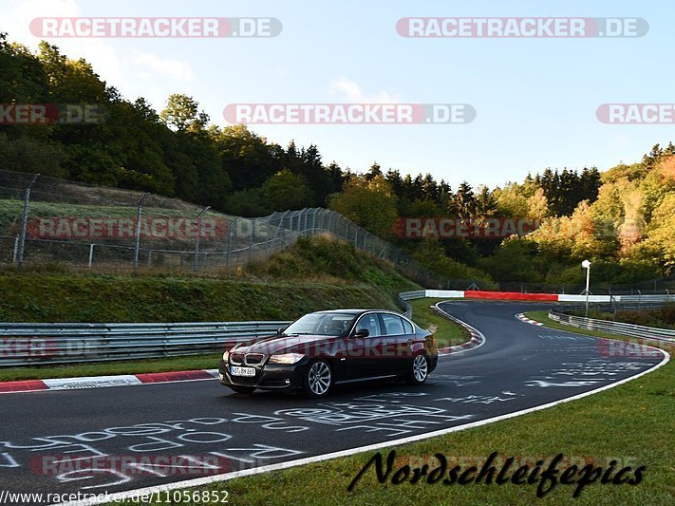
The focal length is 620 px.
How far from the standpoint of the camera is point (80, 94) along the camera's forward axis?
214 ft

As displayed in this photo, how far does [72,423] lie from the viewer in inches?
307

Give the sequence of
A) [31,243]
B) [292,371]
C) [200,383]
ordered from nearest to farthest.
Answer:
[292,371]
[200,383]
[31,243]

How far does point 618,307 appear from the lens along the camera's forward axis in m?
58.1

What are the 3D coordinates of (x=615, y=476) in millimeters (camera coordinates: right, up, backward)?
(2375, -1906, -5281)

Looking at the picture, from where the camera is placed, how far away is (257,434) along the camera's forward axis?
743 centimetres

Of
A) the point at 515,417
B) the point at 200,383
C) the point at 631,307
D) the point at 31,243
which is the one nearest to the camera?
the point at 515,417

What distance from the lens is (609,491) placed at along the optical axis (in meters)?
4.88

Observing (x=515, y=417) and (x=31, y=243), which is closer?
(x=515, y=417)

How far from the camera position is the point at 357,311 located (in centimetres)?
1214

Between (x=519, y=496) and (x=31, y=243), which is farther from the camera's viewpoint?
(x=31, y=243)

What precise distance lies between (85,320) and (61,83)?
58.5 metres

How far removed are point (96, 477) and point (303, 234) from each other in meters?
32.1

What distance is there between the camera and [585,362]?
749 inches

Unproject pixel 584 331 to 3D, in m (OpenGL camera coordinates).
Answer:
(14.94, -4.77, -37.45)

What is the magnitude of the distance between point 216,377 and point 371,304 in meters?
19.0

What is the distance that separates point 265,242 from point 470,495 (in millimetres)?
26543

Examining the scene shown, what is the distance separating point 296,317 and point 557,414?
16085mm

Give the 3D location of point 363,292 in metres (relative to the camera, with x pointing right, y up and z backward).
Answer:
(1.35, -2.11, -32.77)

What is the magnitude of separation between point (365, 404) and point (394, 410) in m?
0.72

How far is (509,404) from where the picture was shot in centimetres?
1006

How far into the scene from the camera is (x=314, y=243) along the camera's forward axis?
1510 inches

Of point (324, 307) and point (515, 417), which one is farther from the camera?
point (324, 307)
